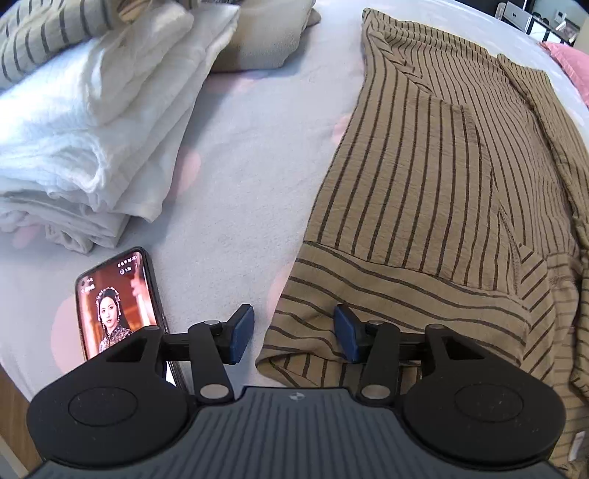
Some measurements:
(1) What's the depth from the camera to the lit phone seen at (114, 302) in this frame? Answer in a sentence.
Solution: Seen from the camera, the lit phone seen at (114, 302) lies at a depth of 0.155 m.
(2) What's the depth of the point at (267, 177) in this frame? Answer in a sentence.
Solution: Seen from the camera, the point at (267, 177) lies at a depth of 0.206 m.
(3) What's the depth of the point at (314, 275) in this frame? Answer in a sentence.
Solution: Seen from the camera, the point at (314, 275) lies at a depth of 0.160 m.
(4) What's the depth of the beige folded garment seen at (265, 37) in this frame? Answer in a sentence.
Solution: Seen from the camera, the beige folded garment seen at (265, 37) lies at a depth of 0.239 m.
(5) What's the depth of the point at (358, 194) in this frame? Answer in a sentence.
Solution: Seen from the camera, the point at (358, 194) lies at a depth of 0.179 m.
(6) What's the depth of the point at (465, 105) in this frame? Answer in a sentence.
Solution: Seen from the camera, the point at (465, 105) lies at a depth of 0.248 m.
